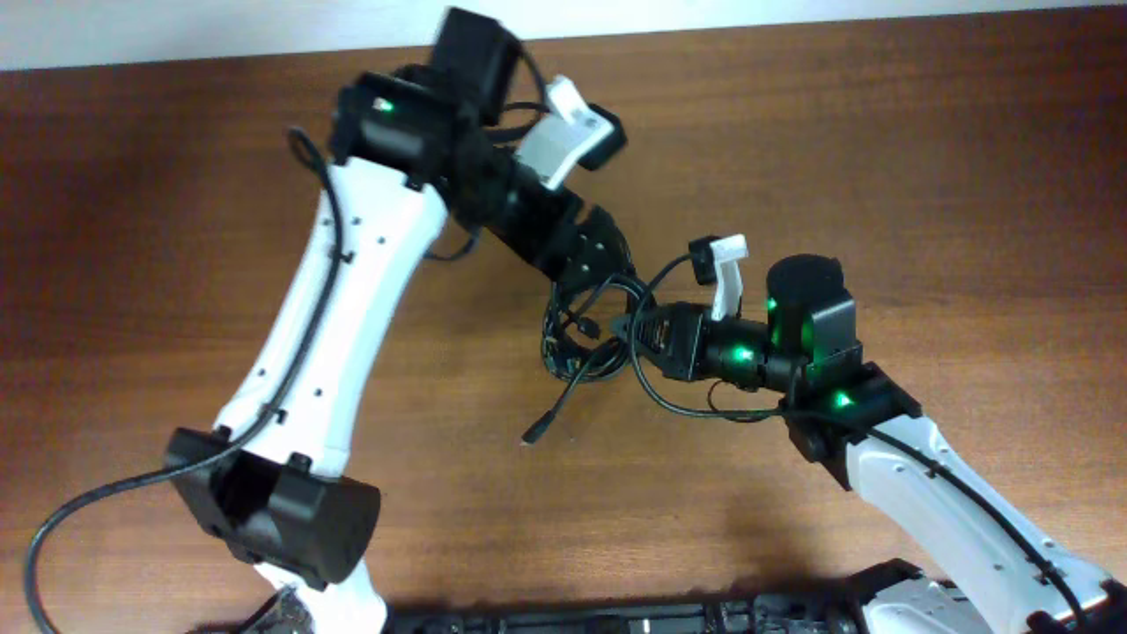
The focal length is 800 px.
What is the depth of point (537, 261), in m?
0.609
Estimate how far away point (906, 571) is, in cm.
69.4
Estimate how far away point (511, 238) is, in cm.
63.1
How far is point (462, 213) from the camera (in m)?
0.592
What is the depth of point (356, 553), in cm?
51.1
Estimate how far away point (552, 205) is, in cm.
61.2
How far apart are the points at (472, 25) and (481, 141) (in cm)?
8.5
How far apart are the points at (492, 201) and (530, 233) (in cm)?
4.9
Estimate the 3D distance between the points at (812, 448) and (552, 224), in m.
0.260
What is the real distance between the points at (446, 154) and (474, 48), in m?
0.099
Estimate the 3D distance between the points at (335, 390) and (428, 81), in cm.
22.0
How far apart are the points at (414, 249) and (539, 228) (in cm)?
14.5
